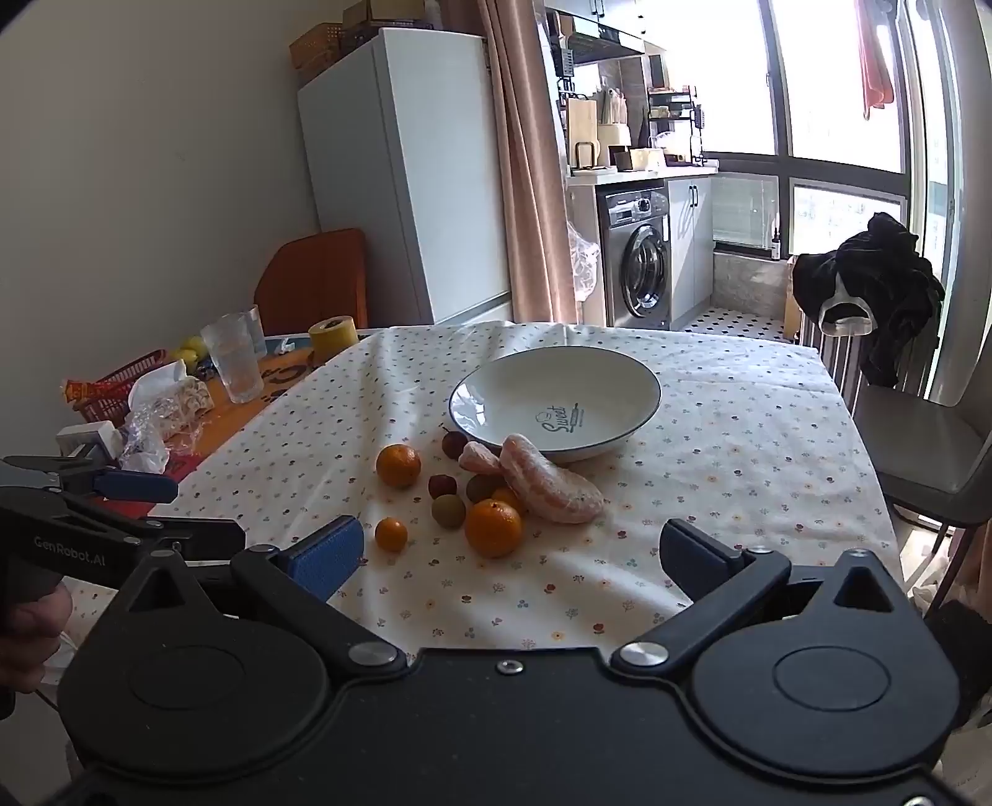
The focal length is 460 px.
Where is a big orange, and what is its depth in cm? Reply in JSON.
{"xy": [493, 527], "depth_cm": 31.6}
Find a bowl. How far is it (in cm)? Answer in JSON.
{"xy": [555, 397], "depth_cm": 50.4}
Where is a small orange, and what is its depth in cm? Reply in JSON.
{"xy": [391, 535], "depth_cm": 33.7}
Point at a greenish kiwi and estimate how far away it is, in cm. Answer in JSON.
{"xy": [448, 512], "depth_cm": 35.3}
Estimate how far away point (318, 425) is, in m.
0.527
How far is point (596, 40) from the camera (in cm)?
156.0
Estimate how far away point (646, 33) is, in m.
1.800
